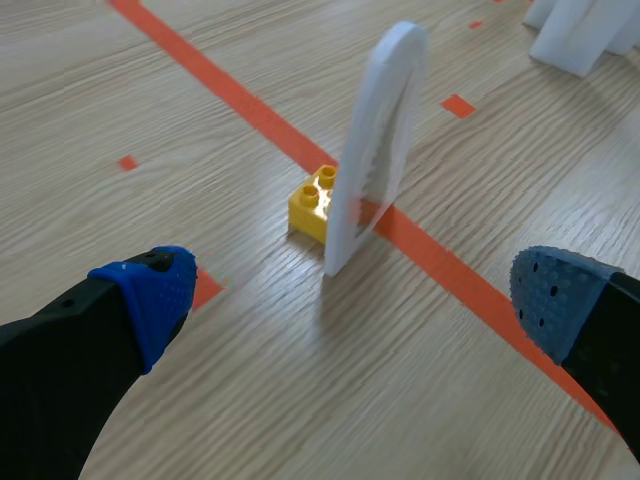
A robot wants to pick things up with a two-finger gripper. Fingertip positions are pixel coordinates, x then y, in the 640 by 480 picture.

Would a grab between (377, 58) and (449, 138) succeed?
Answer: Yes

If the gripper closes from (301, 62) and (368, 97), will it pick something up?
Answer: No

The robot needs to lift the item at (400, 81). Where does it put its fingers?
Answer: [[343, 97], [419, 135]]

